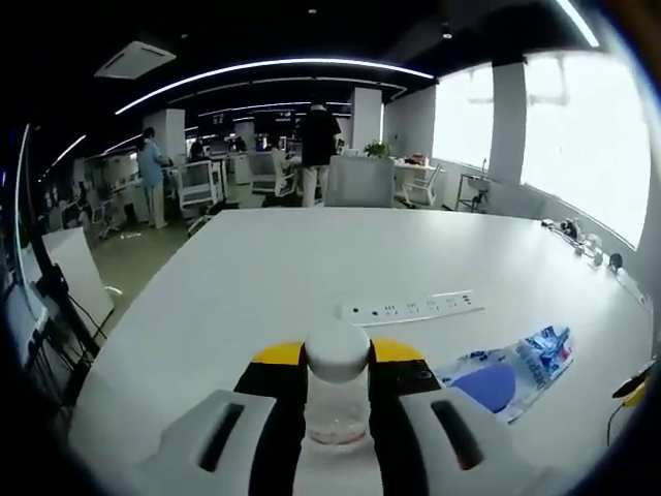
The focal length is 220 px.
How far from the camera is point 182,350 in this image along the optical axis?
243mm

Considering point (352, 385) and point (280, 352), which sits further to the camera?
point (352, 385)

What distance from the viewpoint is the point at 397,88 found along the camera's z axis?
14.289 ft

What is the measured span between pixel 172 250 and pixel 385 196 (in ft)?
7.61

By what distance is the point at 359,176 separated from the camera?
1.44 m

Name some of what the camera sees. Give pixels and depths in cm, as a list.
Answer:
- white power strip (411, 307): 36.6 cm
- blue plastic packet (503, 374): 19.9 cm
- white round lid (337, 351): 9.5 cm

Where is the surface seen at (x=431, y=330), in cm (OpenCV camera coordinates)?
(15.2, 13.7, 31.5)

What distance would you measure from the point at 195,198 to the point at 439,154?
163.63 inches

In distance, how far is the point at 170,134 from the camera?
326.3 centimetres

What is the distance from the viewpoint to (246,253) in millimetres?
520

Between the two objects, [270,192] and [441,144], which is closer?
[270,192]

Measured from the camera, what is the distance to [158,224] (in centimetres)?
253.8

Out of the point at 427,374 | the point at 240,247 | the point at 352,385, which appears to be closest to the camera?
the point at 427,374

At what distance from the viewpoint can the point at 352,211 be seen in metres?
0.84

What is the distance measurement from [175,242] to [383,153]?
11.050ft

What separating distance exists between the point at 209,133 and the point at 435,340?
11.940ft

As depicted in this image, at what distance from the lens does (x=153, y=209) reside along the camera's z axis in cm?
242.1

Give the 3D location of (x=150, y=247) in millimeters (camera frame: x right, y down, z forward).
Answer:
(-2401, 19, 2022)
